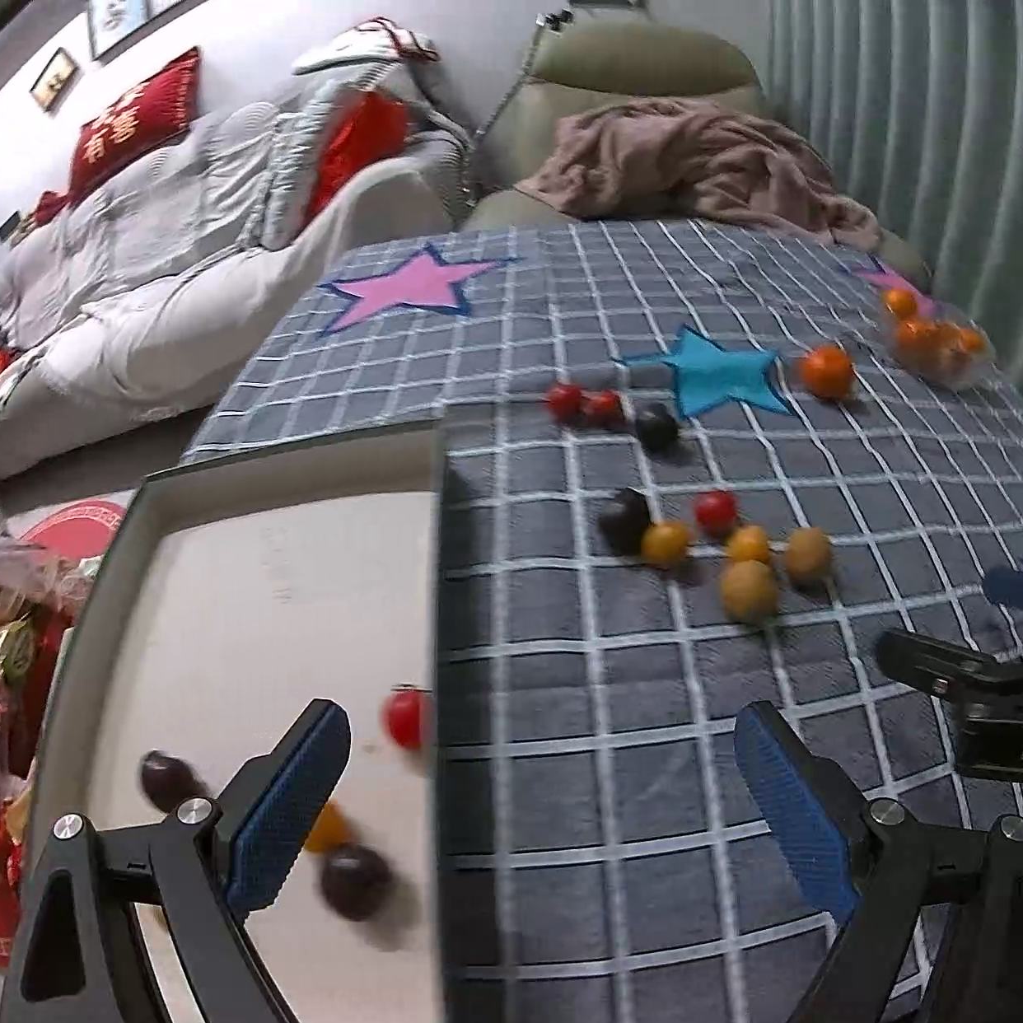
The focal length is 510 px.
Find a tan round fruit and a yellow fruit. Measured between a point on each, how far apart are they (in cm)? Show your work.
Tan round fruit: at (748, 585), depth ~ 19.6 cm
Yellow fruit: at (748, 544), depth ~ 21.2 cm
Difference in the image plane ~ 1.9 cm
Depth difference = 21.2 - 19.6 = 1.6 cm
Total distance = sqrt(difference in the image plane**2 + depth difference**2) = sqrt(1.9**2 + 1.6**2) = 2.5 cm
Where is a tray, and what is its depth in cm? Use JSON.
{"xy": [263, 581], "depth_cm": 23.3}
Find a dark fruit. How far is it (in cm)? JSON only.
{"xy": [354, 875], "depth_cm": 13.4}
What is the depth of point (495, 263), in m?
0.473
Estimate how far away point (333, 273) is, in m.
0.503
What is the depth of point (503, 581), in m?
0.228
